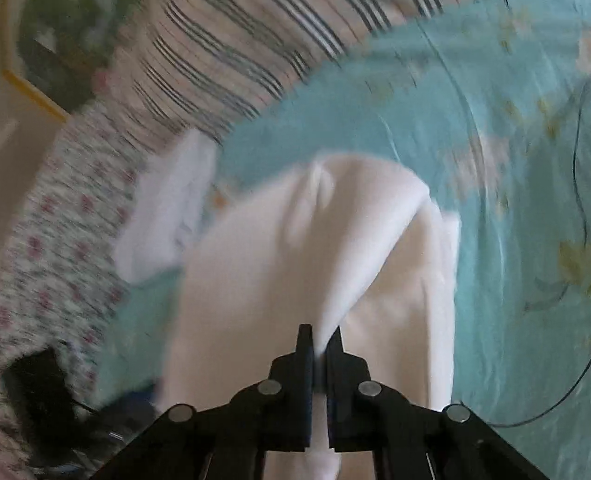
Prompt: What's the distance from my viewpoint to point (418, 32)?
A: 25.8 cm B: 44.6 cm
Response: A

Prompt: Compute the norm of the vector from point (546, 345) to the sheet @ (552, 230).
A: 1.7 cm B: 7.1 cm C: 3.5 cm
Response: B

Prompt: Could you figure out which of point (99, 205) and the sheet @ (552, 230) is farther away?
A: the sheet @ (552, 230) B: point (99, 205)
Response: B

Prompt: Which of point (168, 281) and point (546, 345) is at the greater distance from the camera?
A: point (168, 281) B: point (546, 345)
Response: A

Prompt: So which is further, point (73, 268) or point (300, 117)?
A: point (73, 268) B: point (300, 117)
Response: A

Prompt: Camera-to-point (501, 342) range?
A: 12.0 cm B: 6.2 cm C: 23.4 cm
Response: A

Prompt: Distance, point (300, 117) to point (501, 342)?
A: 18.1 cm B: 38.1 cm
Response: B

